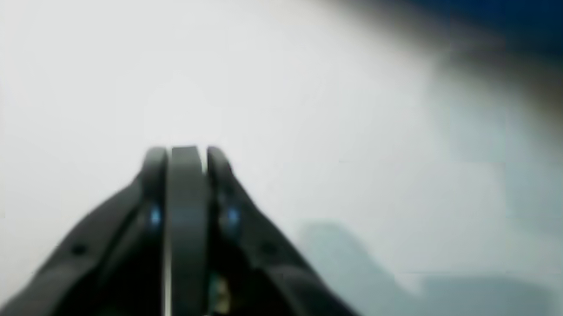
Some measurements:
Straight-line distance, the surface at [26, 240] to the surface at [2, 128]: 7.6cm.
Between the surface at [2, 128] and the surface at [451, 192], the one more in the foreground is the surface at [451, 192].
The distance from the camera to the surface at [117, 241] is 8.2cm.
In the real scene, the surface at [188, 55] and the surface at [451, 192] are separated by 13.0cm, point to point.
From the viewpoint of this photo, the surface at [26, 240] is 28.5cm away.
